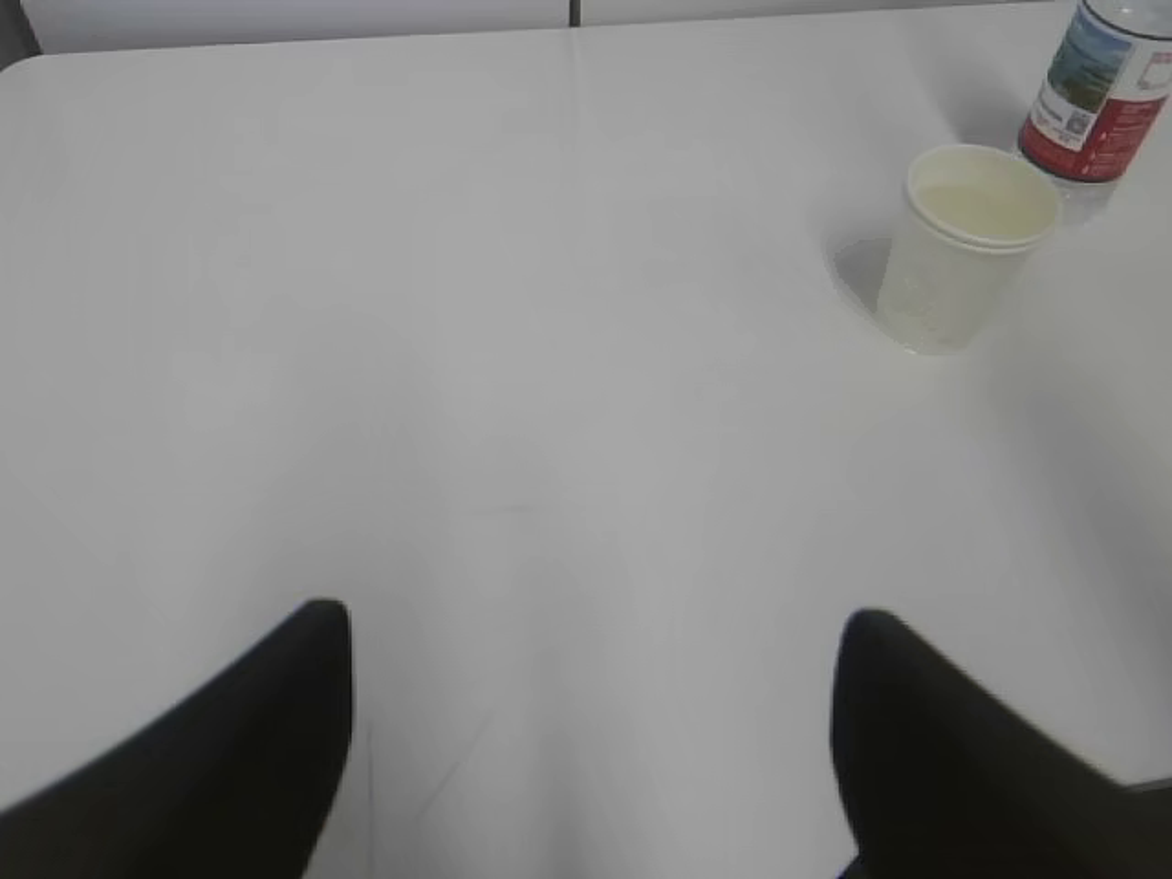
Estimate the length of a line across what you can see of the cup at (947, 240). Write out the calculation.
True size ≈ 5.9 cm
Edges: (906, 210), (1008, 285)
Size in the image = √((1008 − 906)² + (285 − 210)²) = 127 px
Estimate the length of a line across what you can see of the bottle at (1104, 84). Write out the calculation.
True size ≈ 5.6 cm
Edges: (1053, 62), (1159, 109)
Size in the image = √((1159 − 1053)² + (109 − 62)²) = 116 px
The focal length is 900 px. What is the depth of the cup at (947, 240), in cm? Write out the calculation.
Depth = focal length × true size / size in the image = 900 × 5.9 / 127 = 41.8 cm
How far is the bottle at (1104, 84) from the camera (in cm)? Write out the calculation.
Depth = focal length × true size / size in the image = 900 × 5.6 / 116 = 43.4 cm
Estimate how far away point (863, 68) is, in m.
0.649
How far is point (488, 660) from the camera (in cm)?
35.2
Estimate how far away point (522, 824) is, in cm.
31.3
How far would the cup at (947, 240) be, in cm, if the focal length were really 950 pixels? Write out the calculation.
Depth = focal length × true size / size in the image = 950 × 5.9 / 127 = 44.1 cm
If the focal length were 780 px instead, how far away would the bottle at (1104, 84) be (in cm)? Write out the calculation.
Depth = focal length × true size / size in the image = 780 × 5.6 / 116 = 37.7 cm
